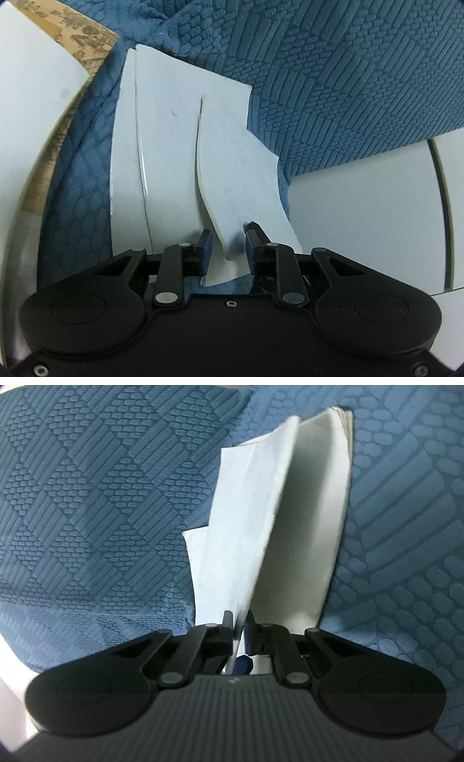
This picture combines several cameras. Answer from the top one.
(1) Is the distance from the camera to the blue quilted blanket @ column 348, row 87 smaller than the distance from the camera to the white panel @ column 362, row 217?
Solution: yes
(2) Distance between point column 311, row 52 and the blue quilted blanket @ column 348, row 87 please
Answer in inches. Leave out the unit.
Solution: 2.8
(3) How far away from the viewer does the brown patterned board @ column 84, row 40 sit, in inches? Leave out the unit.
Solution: 3.5
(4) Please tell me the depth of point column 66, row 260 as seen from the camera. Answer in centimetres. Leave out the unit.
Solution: 9.6
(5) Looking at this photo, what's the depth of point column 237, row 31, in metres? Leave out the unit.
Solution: 0.178
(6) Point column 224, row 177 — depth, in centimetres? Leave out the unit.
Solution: 20.6
